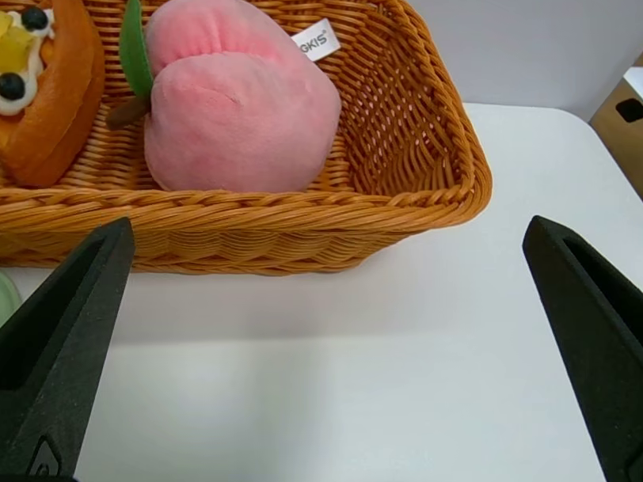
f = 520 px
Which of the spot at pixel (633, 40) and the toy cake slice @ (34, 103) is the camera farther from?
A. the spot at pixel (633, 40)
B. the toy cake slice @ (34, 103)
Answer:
A
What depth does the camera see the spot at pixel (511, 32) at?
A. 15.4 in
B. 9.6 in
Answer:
A
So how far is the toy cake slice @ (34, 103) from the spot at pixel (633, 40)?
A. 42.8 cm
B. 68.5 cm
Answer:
A
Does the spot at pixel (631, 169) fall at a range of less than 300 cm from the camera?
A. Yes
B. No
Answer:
A
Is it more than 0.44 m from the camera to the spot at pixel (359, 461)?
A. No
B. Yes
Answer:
A
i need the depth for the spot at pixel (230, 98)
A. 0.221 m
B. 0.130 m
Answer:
A
